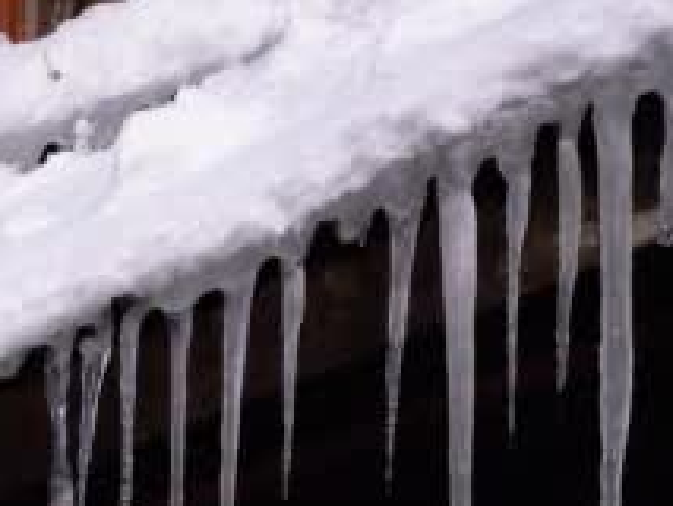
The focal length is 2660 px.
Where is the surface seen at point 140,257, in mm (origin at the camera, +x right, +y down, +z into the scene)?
(-241, 6, 3306)

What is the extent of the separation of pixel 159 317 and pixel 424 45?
0.48m

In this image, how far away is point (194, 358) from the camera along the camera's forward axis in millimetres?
3331

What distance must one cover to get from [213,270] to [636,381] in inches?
20.7

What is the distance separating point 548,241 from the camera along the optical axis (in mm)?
2899

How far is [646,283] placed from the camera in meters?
2.90

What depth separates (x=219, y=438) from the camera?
334cm

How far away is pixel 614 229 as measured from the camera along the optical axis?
9.21 ft

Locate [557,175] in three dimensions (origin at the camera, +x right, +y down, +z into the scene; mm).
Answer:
(240, -84, 2891)

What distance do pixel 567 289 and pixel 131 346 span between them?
70 cm

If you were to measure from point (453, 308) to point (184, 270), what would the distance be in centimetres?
42

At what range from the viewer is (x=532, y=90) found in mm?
2839

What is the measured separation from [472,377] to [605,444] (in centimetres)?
18

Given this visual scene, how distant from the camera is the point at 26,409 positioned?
3.56 meters

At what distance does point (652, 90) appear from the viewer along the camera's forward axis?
2765 mm

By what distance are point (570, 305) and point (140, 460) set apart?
31.0 inches

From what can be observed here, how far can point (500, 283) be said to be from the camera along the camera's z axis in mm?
2956

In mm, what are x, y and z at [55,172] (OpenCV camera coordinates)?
(-416, -119, 3986)
